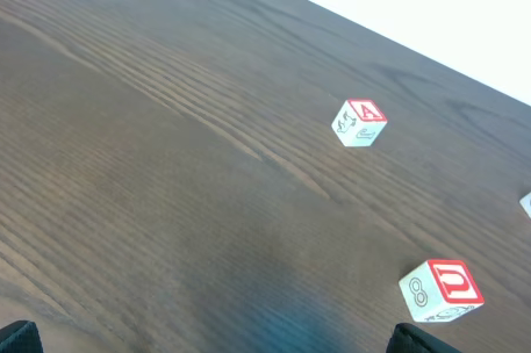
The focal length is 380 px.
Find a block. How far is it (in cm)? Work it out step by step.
Pixel: (438, 288)
Edges: (408, 306), (469, 275)
Size in pixels = √((469 - 408)² + (306 - 275)²) = 68 px
Actual size ≈ 4.2 cm
Distance = focal length × actual size / size in pixels = 380 × 4.2 / 68 = 23.5 cm
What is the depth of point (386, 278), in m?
0.261
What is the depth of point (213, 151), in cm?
29.8
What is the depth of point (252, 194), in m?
0.280
